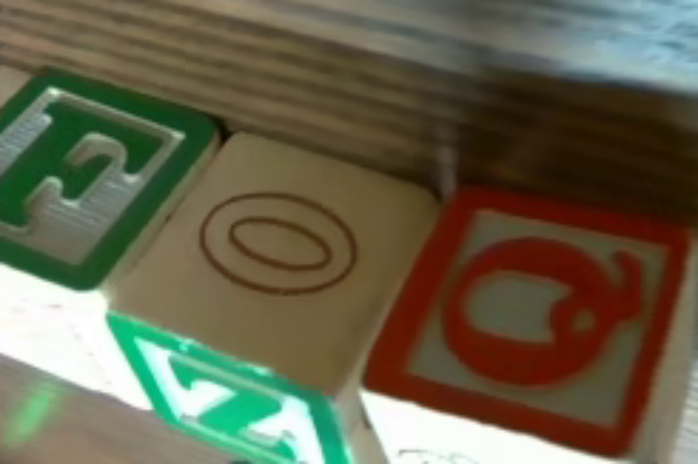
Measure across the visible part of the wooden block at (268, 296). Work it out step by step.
Physical span: about 3.9 cm
Edge pixels: (222, 446), (312, 155)
Span in pixels = sqrt((312 - 222)^2 + (446 - 155)^2) = 305 px
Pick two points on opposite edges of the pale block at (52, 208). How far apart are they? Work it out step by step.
Physical span: about 4.0 cm
Edge pixels: (15, 358), (86, 76)
Span in pixels = sqrt((86 - 15)^2 + (358 - 76)^2) = 291 px
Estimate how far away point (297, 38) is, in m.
0.104
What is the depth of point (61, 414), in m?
0.266
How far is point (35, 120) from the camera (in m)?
0.121
